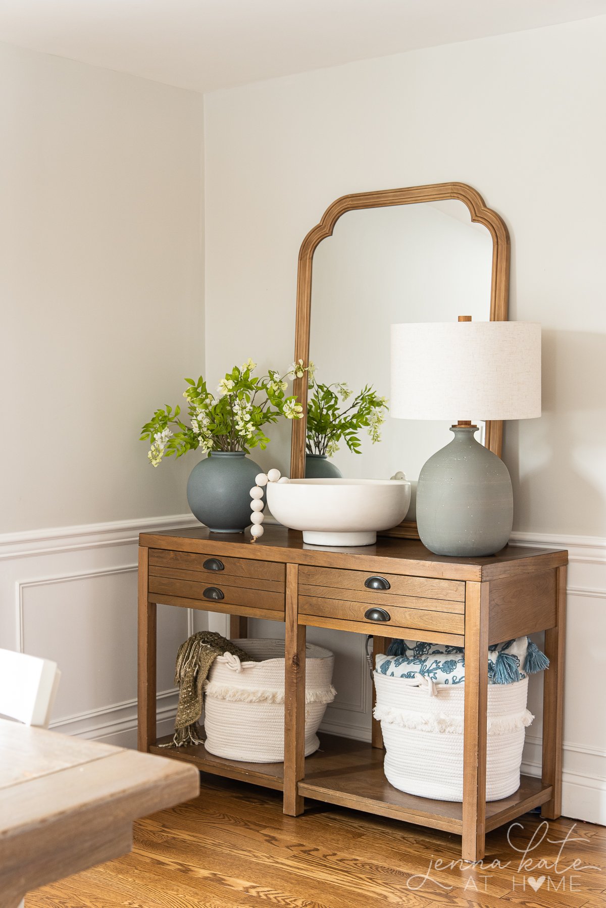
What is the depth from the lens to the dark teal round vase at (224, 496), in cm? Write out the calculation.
Edges: (225, 451), (225, 532)
True size across the view ≈ 28.6 cm
Size in pixels = 532 − 451 = 81 px
Focal length ≈ 940 px
Depth = focal length × true size / size in pixels = 940 × 28.6 / 81 = 331.9 cm
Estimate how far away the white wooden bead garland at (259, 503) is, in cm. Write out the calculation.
Edges: (283, 476), (252, 541)
True size across the view ≈ 24.6 cm
Size in pixels = √((283 − 252)² + (541 − 476)²) = 72 px
Depth = focal length × true size / size in pixels = 940 × 24.6 / 72 = 321.2 cm
